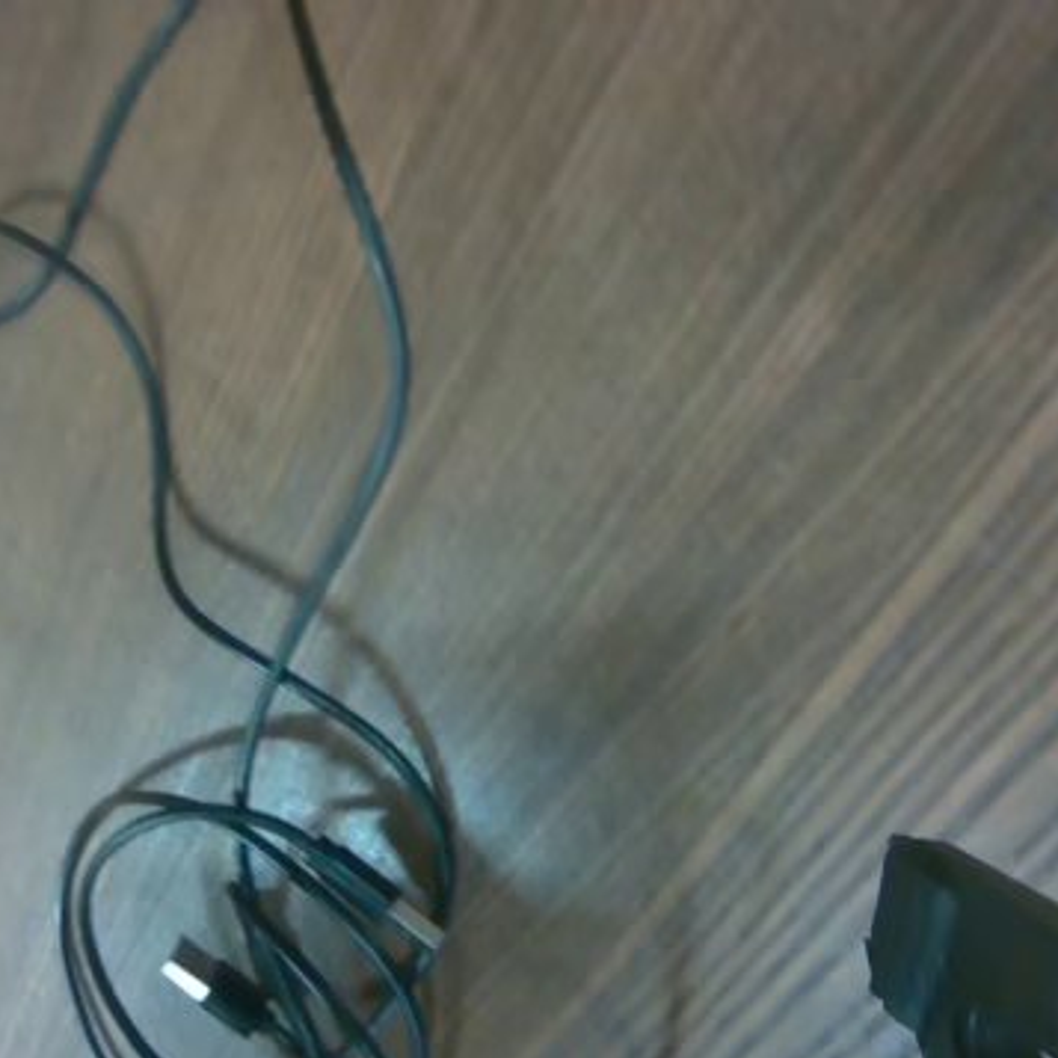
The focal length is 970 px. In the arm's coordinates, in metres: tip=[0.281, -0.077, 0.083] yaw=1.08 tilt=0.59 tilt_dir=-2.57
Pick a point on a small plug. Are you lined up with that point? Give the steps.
Small plug: at (217, 988)
Where the gripper would land: (697, 654)
Gap right in the image ≈ -0.113 m
Gap up in the image ≈ -0.102 m
Image right, in the arm's axes = (cos(yaw), sin(yaw)) = (cos(1.08), sin(1.08)) = (0.471, 0.882)
Image up, in the arm's axes = (-sin(yaw), cos(yaw)) = (-0.882, 0.471)
Move = gap right × image right + gap up × image up = -0.113 × (0.471, 0.882) + (-0.102) × (-0.882, 0.471) = (0.037, -0.148) m
New position = tip + move = (0.281, -0.077) + (0.037, -0.148) = (0.318, -0.225) m
Length of the move = √(0.037² + (-0.148)²) = 0.153 m
Lined up (within 0.02 m)? 0.153 ≥ 0.02, so no
